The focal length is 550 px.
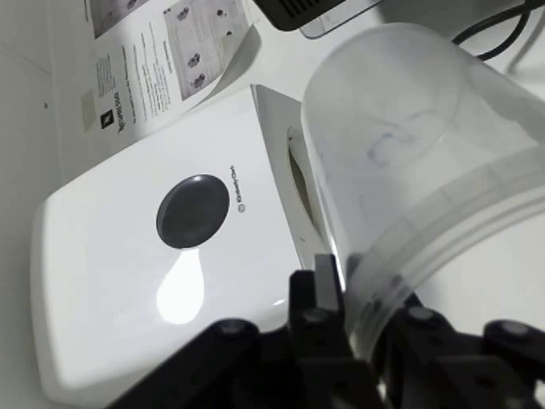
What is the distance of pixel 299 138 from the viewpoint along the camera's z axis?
566mm

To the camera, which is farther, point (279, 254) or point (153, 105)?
point (153, 105)

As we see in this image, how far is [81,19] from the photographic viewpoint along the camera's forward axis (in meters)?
0.93

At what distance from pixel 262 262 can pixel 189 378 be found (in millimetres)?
367

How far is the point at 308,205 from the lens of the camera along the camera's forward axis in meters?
0.51

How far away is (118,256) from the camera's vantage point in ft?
1.80

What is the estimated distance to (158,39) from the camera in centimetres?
82.2

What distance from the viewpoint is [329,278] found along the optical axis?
15.0cm

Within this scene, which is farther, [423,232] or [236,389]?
[423,232]

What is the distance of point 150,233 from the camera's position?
53.9 centimetres

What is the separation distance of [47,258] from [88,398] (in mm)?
160

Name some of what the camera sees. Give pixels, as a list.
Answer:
- transparent cup [411, 110]

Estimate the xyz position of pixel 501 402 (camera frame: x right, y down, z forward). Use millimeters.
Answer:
(38, 33, 93)

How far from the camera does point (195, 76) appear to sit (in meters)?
0.76

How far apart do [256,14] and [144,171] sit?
0.990 ft

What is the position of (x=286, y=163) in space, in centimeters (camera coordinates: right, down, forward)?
(1.2, -3.8, 51.6)

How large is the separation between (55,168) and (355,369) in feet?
2.63

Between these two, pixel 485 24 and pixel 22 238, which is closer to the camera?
pixel 485 24
